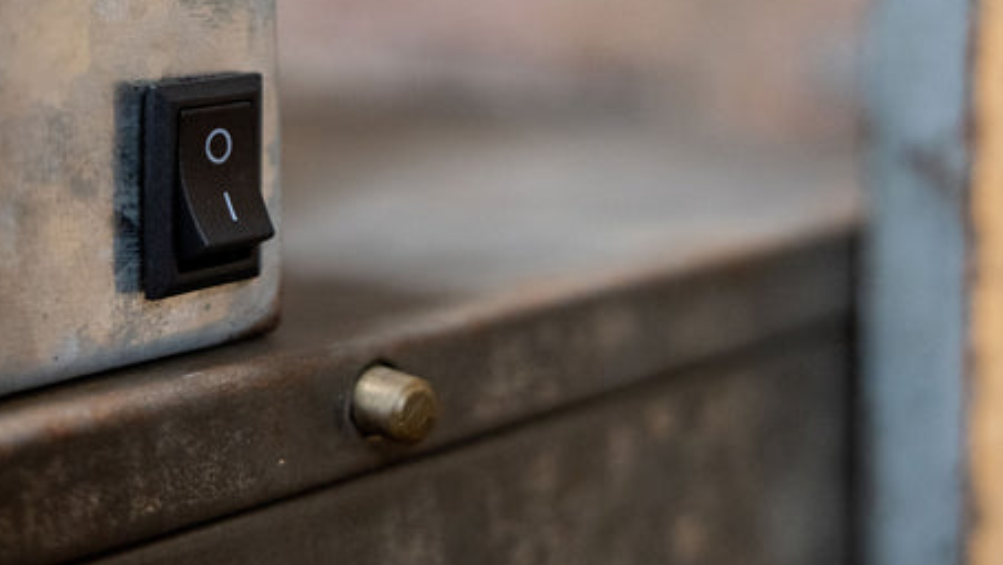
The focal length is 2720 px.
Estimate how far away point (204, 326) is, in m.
0.270
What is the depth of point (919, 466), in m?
0.334
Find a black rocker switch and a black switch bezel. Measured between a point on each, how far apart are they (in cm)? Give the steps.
Black rocker switch: at (202, 185), depth ≈ 26.2 cm
Black switch bezel: at (167, 182), depth ≈ 25.9 cm
Offset across the image ≈ 0.3 cm
Depth offset = 26.2 - 25.9 = 0.3 cm
Total distance = √(offset across the image² + depth offset²) = √(0.3² + 0.3²) = 0.4 cm
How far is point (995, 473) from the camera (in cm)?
32.5
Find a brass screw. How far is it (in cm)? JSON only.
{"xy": [393, 404], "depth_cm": 27.2}
